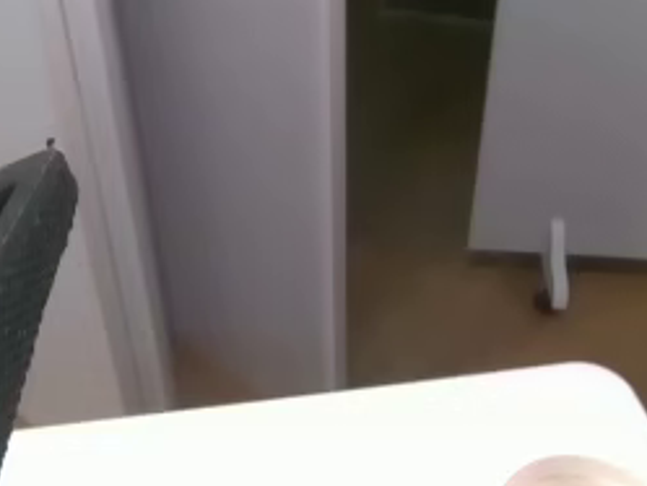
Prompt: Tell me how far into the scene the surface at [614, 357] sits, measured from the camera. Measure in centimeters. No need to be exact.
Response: Looking through the camera, the surface at [614, 357] is about 146 cm away.

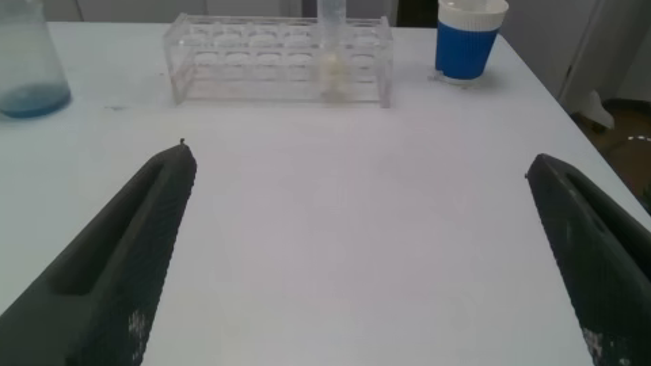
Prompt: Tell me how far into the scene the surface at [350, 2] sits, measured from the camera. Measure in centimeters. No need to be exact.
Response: Looking through the camera, the surface at [350, 2] is about 127 cm away.

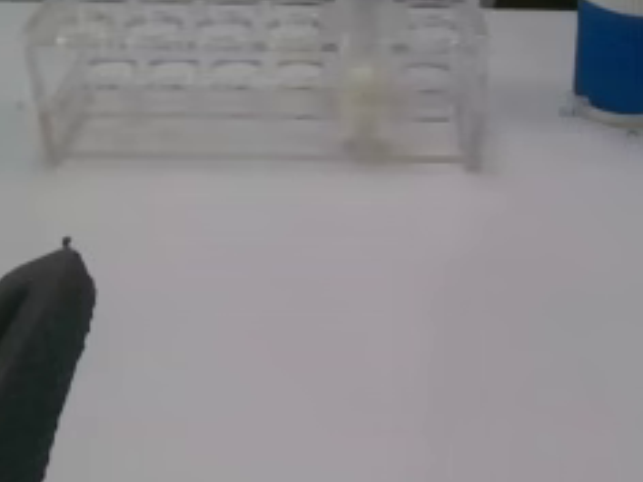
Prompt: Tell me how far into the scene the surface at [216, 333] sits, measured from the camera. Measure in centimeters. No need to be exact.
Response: Looking through the camera, the surface at [216, 333] is about 38 cm away.

